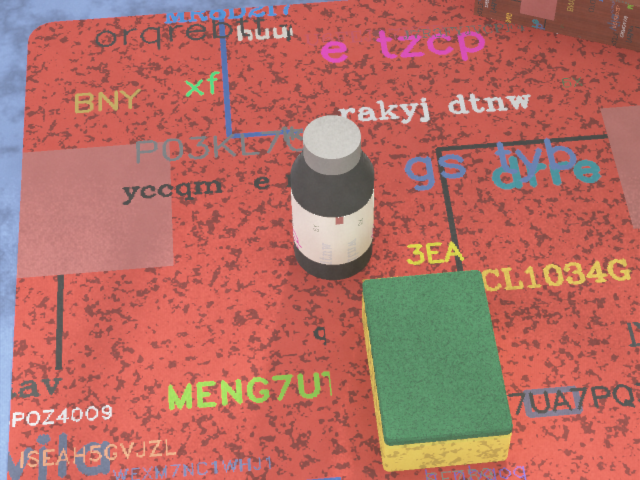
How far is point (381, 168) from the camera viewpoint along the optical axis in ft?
2.800

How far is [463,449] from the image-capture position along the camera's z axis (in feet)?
2.358

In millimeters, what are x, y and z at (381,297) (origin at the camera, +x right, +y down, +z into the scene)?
(32, 30, 756)

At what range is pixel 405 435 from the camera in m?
0.706

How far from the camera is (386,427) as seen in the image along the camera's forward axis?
2.327ft

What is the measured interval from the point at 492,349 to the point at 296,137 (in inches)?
8.10

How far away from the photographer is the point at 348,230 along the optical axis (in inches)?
30.34

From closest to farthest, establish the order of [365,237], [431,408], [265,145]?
[431,408] < [365,237] < [265,145]

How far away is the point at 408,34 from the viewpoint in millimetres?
921

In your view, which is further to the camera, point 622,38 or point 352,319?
point 622,38

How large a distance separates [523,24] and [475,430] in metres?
0.321

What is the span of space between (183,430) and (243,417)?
1.26 inches

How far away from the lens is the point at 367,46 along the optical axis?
0.915 m

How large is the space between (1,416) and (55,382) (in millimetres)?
33

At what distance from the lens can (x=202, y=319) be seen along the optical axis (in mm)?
790

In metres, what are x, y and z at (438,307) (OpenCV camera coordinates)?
(0.062, 0.035, 0.752)

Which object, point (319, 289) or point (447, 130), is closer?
point (319, 289)
